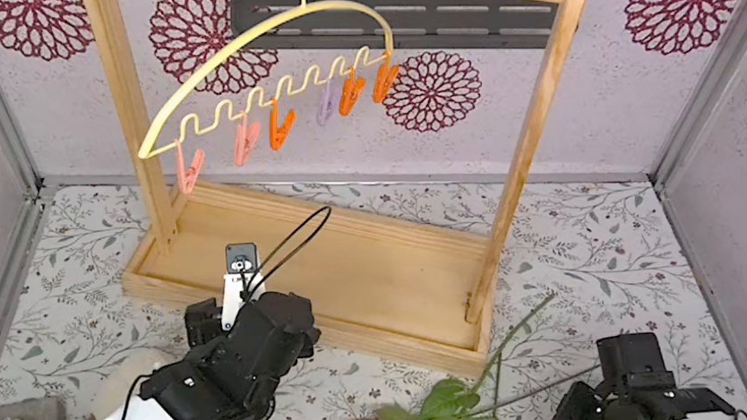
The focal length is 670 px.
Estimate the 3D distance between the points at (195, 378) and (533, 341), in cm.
62.6
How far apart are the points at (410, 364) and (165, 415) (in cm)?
51.6
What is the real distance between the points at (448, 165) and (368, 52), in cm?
44.2
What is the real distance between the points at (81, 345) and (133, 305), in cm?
9.8
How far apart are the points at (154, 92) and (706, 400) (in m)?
0.911
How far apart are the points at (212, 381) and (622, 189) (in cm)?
93.7
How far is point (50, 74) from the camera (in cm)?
110.6
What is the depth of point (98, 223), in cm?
118.3
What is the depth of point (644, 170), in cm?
128.8
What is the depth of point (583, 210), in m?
1.201
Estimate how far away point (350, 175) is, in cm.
129.3
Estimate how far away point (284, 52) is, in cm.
108.6
